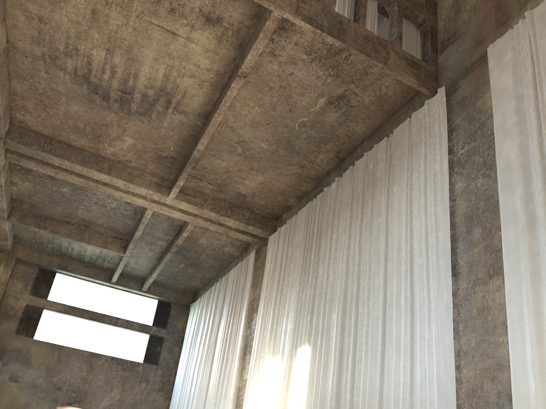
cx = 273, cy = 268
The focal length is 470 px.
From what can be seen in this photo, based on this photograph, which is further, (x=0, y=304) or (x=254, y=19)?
(x=0, y=304)

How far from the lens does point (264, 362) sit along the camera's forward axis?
12.5 m

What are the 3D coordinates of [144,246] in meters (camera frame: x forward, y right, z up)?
(18.83, -5.17, 0.86)

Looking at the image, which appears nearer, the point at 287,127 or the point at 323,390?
the point at 323,390

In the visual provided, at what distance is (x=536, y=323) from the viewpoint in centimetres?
564

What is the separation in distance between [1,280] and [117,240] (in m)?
5.59

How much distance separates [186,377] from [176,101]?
1197 centimetres

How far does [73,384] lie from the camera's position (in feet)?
65.3

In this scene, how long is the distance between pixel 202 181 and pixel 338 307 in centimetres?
639

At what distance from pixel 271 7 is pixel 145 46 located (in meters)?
3.20

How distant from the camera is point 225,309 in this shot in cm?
1735

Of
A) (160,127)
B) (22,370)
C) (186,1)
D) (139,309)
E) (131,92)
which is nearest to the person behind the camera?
(186,1)

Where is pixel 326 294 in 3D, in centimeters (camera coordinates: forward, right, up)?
(1065, 122, -61)

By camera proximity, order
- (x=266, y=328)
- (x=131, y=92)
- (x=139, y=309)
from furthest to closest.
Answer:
(x=139, y=309), (x=266, y=328), (x=131, y=92)

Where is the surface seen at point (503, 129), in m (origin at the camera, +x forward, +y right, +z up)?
(7.13, 3.50, 2.11)

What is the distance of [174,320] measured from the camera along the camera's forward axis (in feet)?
74.7

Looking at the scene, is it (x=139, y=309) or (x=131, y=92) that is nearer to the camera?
(x=131, y=92)

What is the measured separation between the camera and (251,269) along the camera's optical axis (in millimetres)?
15983

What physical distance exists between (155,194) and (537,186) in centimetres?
1056

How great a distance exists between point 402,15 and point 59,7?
6.84m

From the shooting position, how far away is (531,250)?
19.8 ft

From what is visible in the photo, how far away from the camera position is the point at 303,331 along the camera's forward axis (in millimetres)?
11194

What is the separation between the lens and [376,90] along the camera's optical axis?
10.0 meters
